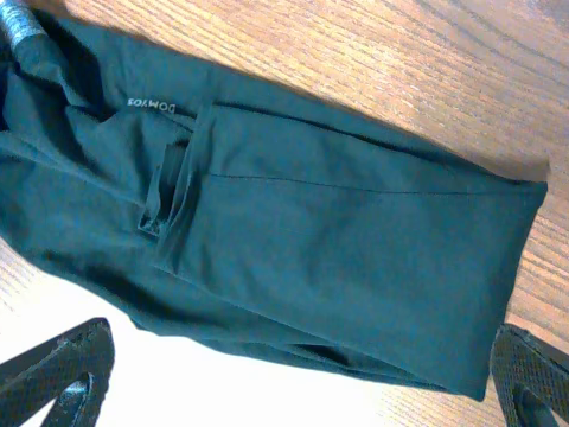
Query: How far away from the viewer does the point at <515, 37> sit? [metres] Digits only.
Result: 0.260
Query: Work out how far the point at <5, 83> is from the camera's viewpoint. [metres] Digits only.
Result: 0.321
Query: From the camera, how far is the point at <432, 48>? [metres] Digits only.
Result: 0.272
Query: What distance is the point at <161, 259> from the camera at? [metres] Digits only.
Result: 0.294
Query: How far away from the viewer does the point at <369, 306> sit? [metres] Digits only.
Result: 0.264
